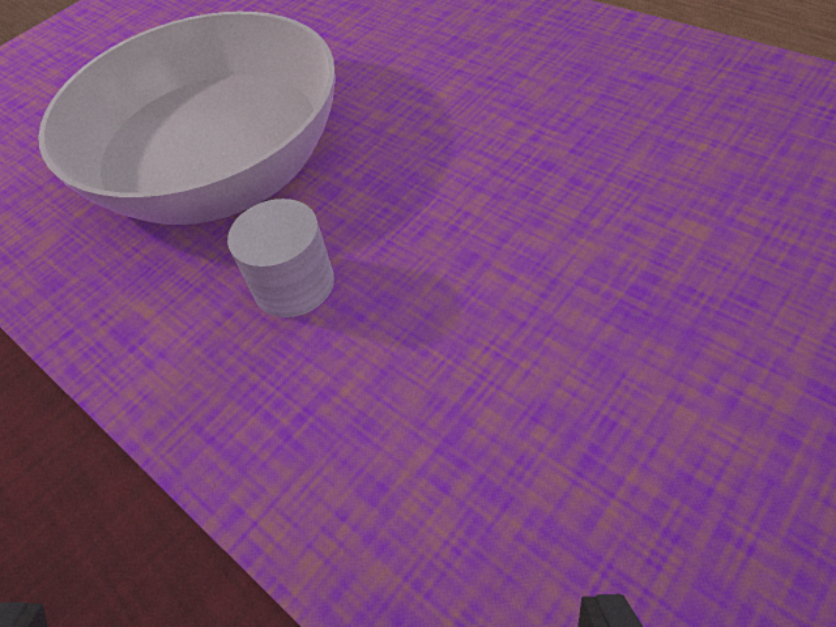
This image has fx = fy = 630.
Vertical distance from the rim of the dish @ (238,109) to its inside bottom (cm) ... 2.8
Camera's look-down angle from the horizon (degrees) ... 54
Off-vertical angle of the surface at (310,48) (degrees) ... 17
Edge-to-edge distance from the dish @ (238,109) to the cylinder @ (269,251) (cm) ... 2.1
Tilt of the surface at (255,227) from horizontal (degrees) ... 0
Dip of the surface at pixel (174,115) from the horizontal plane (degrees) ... 0
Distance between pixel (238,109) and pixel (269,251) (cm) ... 13.8
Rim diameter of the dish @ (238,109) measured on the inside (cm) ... 13.6
